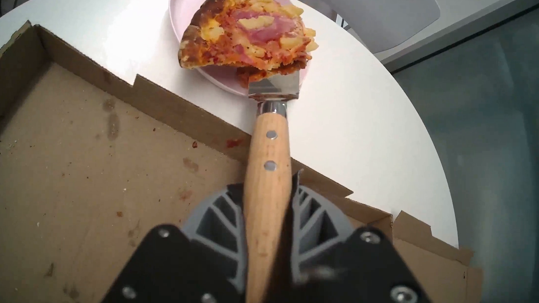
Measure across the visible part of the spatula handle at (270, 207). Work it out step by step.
True size ~ 1.8 cm
Endpoints: (243, 207), (287, 208)
Apparent size = sqrt((287 - 243)**2 + (208 - 207)**2) = 44 px
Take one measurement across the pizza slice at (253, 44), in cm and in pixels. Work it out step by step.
True size ~ 10.8 cm
Endpoints: (198, 10), (294, 71)
Apparent size = sqrt((294 - 198)**2 + (71 - 10)**2) = 114 px
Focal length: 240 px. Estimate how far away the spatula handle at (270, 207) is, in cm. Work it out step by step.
Depth = focal length * true size / apparent size = 240 * 1.8 / 44 = 9.8 cm
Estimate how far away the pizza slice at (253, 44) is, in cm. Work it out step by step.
Depth = focal length * true size / apparent size = 240 * 10.8 / 114 = 22.7 cm
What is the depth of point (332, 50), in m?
0.38
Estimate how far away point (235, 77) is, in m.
0.25
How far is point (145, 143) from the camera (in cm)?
19.7
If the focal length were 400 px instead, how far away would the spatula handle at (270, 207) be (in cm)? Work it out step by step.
Depth = focal length * true size / apparent size = 400 * 1.8 / 44 = 16.4 cm
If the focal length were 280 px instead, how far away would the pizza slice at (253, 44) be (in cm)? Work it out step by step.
Depth = focal length * true size / apparent size = 280 * 10.8 / 114 = 26.5 cm
